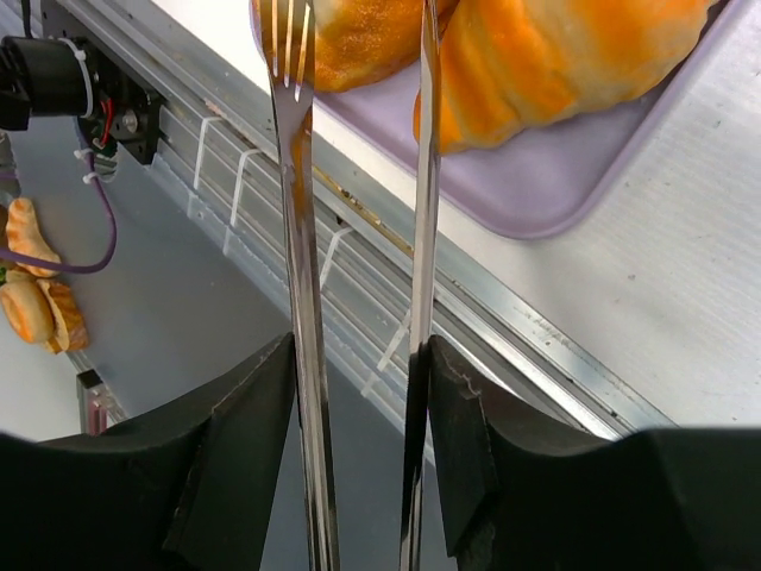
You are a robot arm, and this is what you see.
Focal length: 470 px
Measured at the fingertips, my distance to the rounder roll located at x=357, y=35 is 12.1cm.
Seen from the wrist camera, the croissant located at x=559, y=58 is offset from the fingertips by 6.2cm to the right.
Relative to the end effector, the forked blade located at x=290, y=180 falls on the left.
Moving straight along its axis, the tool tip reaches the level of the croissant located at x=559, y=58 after 6.7cm.
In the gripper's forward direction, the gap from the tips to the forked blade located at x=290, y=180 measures 2.6cm.
